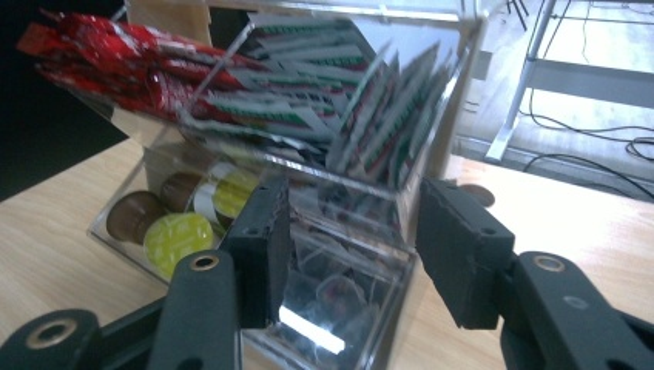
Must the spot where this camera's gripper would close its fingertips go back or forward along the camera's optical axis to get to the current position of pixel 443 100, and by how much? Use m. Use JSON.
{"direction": "forward", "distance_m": 0.035}

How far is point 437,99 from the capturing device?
15.0cm

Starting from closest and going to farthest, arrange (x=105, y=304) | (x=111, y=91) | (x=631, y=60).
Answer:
(x=111, y=91) → (x=105, y=304) → (x=631, y=60)

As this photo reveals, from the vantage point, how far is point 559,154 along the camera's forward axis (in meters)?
1.616

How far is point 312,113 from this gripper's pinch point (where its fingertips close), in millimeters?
74

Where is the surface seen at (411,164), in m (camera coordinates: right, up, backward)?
(0.036, 0.009, -0.143)

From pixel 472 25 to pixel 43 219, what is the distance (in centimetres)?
51.2

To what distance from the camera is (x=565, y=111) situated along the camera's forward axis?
1.971 meters

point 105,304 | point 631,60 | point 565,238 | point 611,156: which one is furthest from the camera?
point 631,60

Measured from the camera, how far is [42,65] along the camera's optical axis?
0.213 metres

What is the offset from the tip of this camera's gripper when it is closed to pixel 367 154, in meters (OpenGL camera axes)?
(0.010, 0.022, -0.041)

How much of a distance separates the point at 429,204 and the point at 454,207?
0.010 metres

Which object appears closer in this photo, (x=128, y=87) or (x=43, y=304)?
(x=128, y=87)

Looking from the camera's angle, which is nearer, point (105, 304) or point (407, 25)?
point (407, 25)

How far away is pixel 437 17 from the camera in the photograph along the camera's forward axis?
15.2 centimetres

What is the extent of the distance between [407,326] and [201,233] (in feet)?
0.641

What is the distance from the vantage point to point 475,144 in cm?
168.7

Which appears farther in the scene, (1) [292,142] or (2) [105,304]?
(2) [105,304]

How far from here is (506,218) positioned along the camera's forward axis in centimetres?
40.3

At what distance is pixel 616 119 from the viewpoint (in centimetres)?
187.5

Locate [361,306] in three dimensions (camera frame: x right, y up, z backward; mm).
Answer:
(25, -82, -228)

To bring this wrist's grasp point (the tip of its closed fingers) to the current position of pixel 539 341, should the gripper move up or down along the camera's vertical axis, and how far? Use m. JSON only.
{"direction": "down", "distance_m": 0.019}

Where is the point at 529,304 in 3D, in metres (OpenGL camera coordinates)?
(0.038, -0.022, -0.062)

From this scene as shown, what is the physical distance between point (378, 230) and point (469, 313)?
0.119m

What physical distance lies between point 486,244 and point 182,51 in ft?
0.559

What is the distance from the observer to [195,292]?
57 mm
